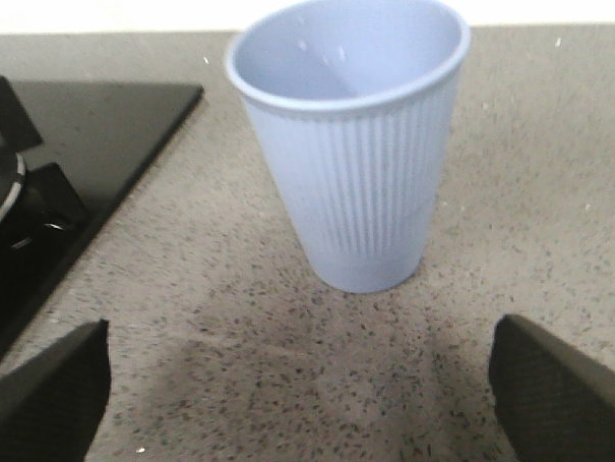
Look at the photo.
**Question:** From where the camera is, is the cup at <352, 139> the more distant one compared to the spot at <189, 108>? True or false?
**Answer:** False

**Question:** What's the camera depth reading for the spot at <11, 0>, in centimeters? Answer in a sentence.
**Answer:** I'd say 49.0 cm.

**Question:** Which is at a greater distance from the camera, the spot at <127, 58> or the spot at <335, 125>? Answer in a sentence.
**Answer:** The spot at <127, 58> is the more distant one.

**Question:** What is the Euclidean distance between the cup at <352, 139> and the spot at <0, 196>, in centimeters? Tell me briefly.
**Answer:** 24.5 cm

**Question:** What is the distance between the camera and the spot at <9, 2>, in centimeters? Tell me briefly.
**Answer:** Roughly 49.3 cm.

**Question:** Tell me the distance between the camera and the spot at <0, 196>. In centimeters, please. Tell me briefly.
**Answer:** About 29.5 cm.

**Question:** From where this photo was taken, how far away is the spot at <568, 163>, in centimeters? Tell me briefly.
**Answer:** Roughly 26.5 cm from the viewpoint.

